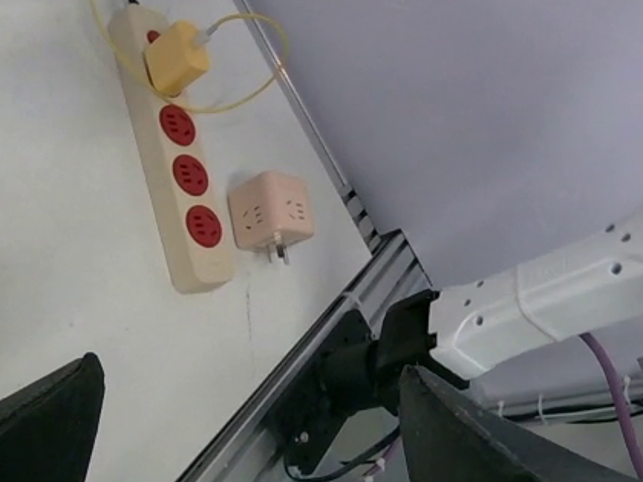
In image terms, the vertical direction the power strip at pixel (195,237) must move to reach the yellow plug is up.
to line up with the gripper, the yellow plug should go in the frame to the right.
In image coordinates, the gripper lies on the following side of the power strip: right.
